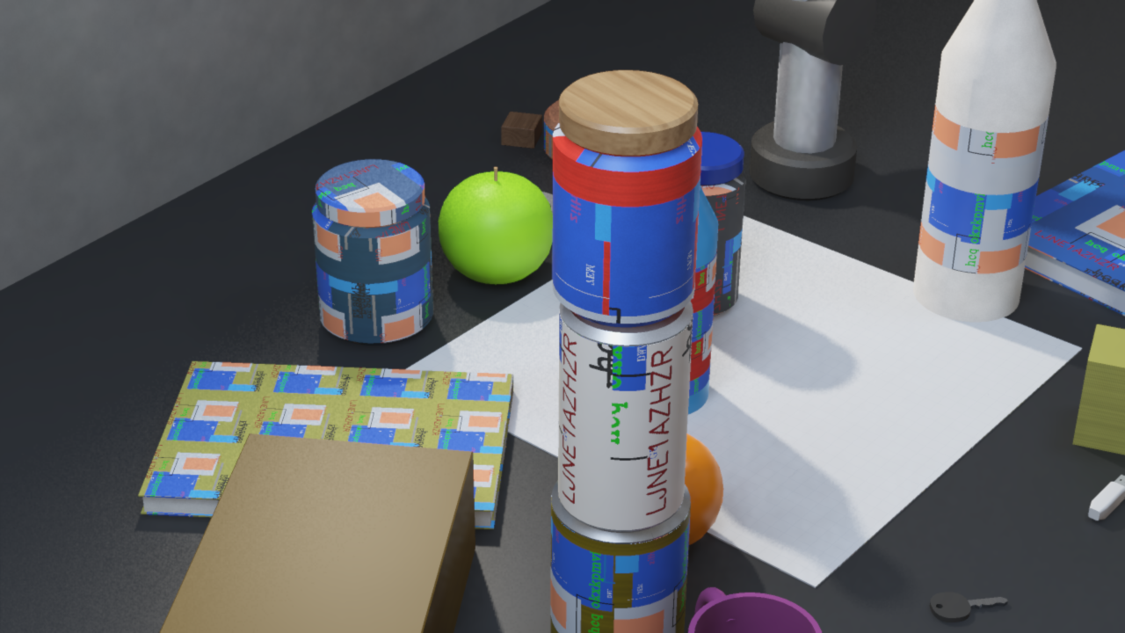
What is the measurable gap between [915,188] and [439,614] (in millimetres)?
665

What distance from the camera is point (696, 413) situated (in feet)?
4.163

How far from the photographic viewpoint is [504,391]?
4.146ft

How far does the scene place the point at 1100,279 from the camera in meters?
1.381

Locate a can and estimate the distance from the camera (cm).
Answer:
[618,575], 100.1 cm

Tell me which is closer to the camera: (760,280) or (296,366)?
(296,366)

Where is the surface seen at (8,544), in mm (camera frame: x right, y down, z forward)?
(-331, 136, 1152)

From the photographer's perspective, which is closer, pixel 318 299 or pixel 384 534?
pixel 384 534

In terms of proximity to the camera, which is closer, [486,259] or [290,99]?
[486,259]

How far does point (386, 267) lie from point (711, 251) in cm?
23.0

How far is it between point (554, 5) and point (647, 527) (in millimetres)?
947

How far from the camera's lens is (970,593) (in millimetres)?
1119

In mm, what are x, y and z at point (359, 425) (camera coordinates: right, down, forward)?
(-130, 69, 1231)

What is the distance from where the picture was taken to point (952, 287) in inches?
53.41

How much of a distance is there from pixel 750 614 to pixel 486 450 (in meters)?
0.277

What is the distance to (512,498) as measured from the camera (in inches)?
46.95

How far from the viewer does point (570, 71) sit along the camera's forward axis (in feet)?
5.631

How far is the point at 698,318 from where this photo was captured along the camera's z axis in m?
1.231
